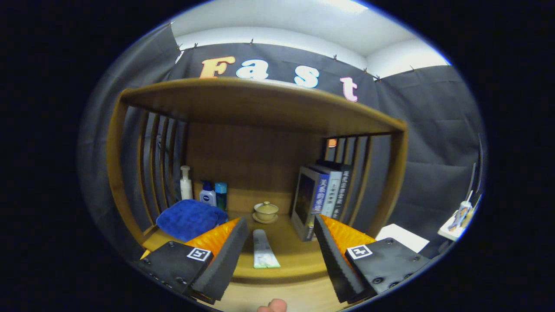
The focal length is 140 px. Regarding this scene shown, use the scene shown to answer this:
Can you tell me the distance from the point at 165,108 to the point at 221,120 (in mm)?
193

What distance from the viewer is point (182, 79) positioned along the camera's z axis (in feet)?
0.453

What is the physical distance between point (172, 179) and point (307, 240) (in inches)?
19.98

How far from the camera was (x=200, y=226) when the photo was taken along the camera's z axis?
0.289 m

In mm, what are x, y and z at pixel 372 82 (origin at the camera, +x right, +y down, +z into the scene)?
(973, -960, 1027)

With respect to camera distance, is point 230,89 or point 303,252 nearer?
point 230,89

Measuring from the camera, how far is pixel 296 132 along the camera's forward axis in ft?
1.731

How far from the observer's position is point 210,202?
0.461 m

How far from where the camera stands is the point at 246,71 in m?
0.871

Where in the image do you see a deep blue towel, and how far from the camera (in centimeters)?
[190,219], 30.8 centimeters

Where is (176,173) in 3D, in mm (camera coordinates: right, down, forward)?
(-391, 50, 430)

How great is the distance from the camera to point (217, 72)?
83.3 centimetres

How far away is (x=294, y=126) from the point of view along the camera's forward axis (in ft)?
1.322

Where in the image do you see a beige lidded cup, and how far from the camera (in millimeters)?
(266, 211), 455 millimeters

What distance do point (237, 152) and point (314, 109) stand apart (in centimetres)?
36.4

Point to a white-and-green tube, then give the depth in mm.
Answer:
(263, 249), 297 mm

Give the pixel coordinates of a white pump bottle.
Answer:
[186,183]

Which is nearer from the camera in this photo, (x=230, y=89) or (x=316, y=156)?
(x=230, y=89)

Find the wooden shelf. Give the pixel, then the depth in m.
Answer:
[260, 104], 0.235 m

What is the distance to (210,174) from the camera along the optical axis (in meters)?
0.510

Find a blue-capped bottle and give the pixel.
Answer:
(208, 193)

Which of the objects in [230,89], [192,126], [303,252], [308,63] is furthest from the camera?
[308,63]

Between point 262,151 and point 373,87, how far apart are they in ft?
4.634
